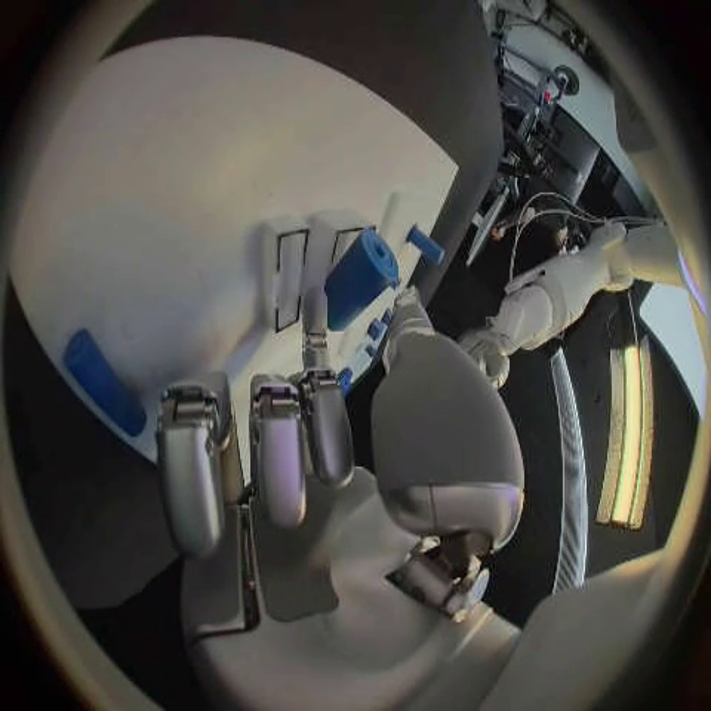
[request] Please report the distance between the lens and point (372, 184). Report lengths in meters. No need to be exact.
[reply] 0.13 m.
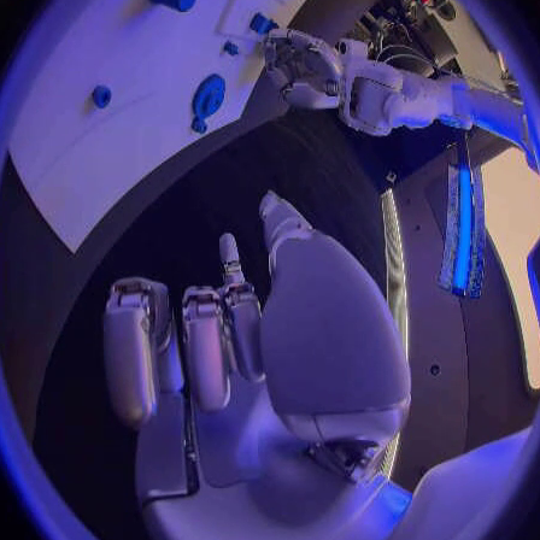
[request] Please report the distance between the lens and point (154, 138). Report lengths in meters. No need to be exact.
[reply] 0.15 m.
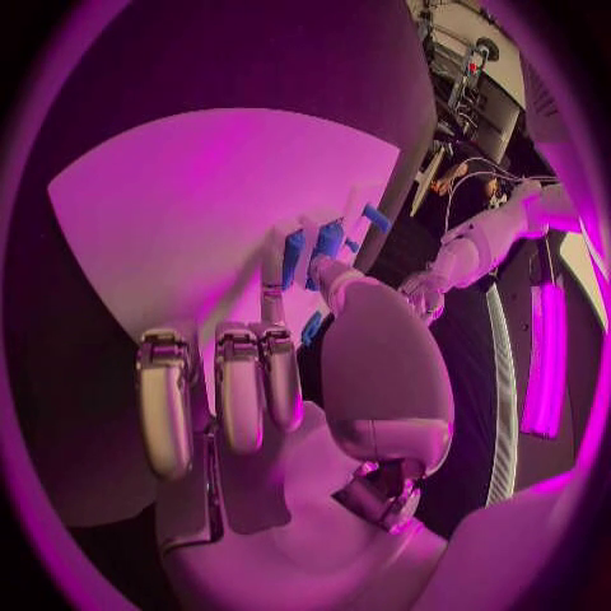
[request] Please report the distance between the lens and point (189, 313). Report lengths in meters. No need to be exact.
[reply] 0.10 m.
